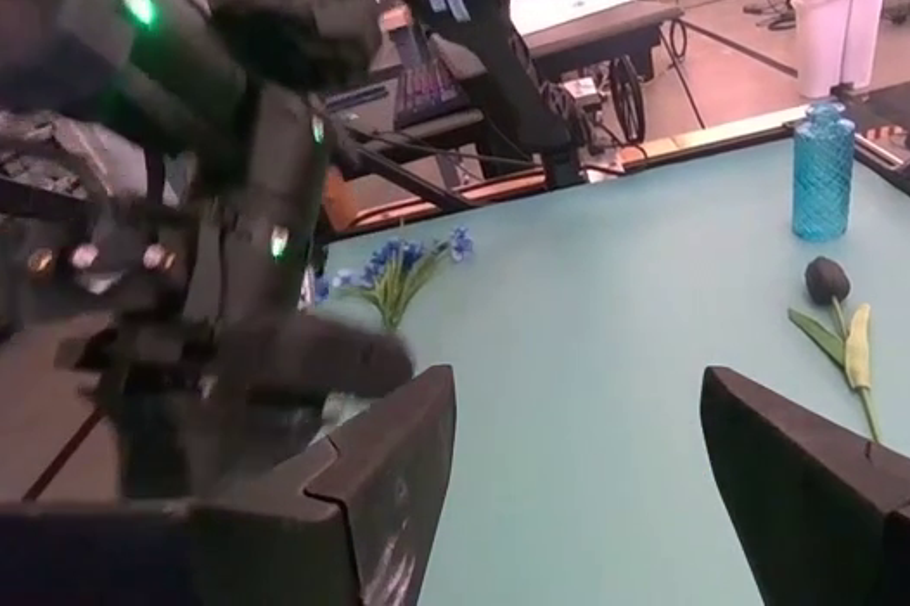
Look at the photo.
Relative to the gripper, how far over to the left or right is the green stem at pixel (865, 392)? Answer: About 0.245 metres right.
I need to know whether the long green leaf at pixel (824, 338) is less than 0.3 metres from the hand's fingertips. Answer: No.
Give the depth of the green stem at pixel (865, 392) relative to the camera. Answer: The green stem at pixel (865, 392) sits about 0.425 metres away.
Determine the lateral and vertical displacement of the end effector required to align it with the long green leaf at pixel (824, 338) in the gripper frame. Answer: To line the gripper up with the long green leaf at pixel (824, 338) in its own frame, it should move 0.240 metres right and 0.145 metres down.
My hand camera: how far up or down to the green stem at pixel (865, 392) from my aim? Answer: 0.162 metres down.
